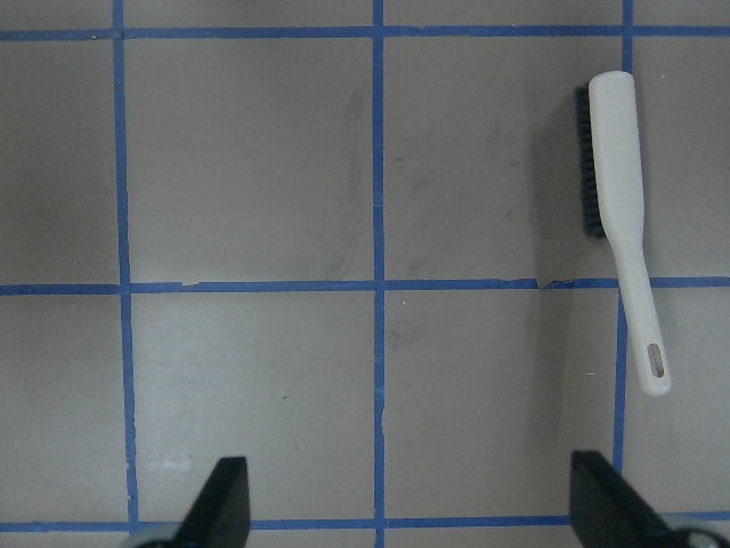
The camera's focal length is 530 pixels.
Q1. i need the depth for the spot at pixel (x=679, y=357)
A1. 0.519 m

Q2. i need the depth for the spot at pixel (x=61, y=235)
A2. 0.499 m

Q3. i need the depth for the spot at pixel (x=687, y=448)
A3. 0.526 m

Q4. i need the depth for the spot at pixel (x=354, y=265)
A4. 0.507 m

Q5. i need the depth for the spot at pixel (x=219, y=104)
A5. 0.493 m

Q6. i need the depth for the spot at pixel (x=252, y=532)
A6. 0.524 m

